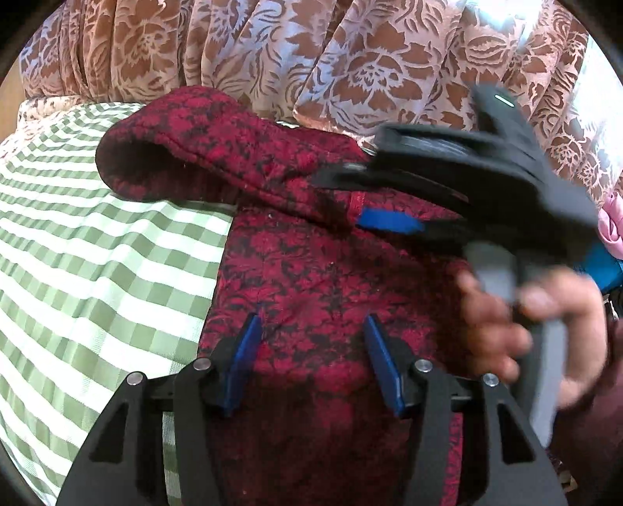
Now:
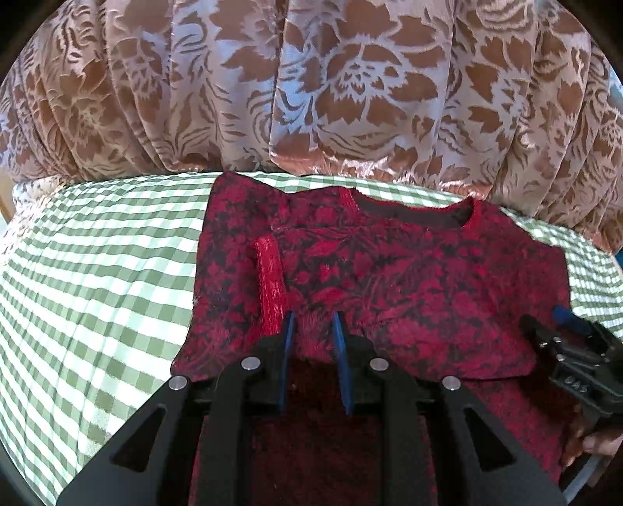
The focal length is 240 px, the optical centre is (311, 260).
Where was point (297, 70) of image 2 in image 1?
[333, 58]
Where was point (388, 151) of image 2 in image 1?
[376, 131]
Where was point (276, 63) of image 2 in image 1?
[320, 50]
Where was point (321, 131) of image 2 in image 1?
[331, 105]
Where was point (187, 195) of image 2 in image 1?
hidden
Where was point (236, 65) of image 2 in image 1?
[296, 42]
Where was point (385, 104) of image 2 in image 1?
[384, 97]
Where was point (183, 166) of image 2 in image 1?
hidden
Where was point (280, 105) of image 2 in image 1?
[314, 78]
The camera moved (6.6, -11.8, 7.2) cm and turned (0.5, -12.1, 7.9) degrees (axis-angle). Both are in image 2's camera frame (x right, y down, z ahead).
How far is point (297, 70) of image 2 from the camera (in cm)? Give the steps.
Same point in image 1: (333, 58)
Lens distortion: too large to triangulate
Depth ≈ 20.7 cm
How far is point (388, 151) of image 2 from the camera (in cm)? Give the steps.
Same point in image 1: (376, 131)
Lens distortion: too large to triangulate
Depth ≈ 31.6 cm
